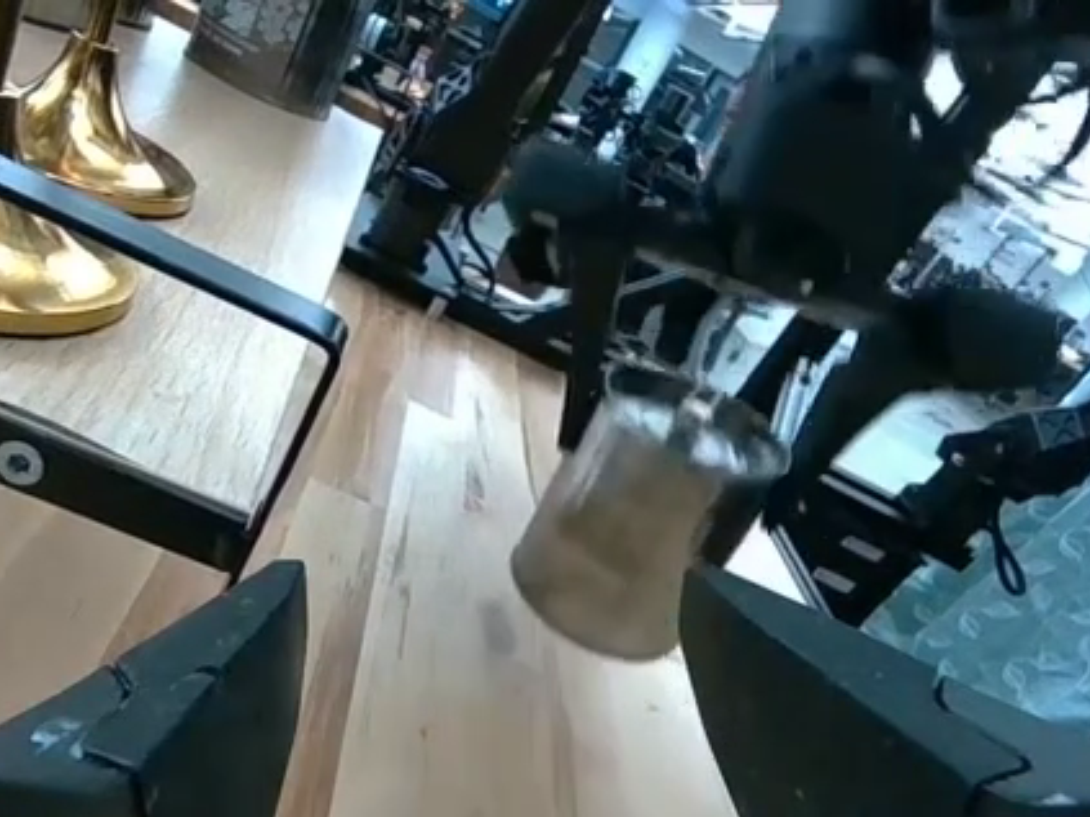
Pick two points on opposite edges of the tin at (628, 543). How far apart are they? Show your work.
Physical size ≈ 10.4 cm
Edges: (575, 640), (714, 390)
Apparent size = sqrt((714 - 575)^2 + (640 - 390)^2) = 286 px
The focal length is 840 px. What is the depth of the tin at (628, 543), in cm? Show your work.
Distance from the camera = focal length * physical size / apparent size = 840 * 10.4 / 286 = 30.5 cm
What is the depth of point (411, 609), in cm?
38.5
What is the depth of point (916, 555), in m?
0.879
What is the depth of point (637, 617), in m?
0.302
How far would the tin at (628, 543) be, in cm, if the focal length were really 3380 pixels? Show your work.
Distance from the camera = focal length * physical size / apparent size = 3380 * 10.4 / 286 = 122.9 cm
